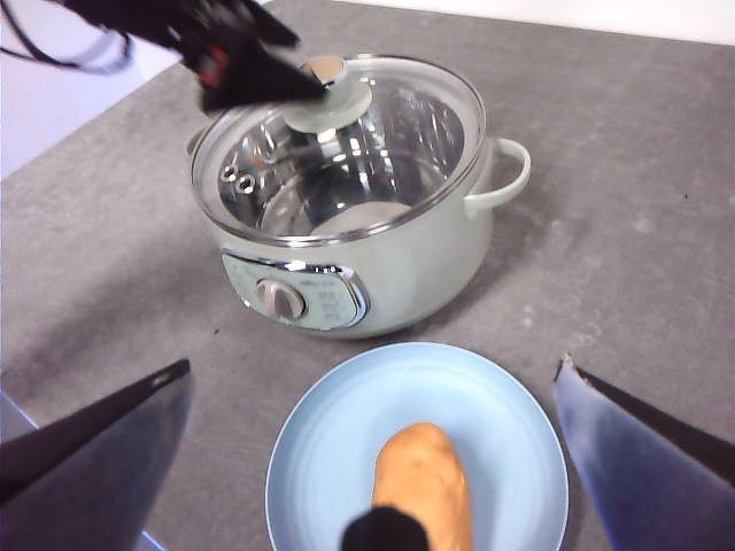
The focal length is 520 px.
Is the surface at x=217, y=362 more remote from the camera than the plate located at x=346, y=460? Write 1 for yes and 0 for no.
1
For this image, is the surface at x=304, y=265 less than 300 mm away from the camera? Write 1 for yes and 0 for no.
0
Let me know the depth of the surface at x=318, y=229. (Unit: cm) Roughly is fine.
Depth: 53 cm.
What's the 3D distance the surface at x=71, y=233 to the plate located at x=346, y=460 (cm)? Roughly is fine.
My estimate is 46 cm.
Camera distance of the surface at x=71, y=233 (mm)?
The surface at x=71, y=233 sits about 626 mm away.
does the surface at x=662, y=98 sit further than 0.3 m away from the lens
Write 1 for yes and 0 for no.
1
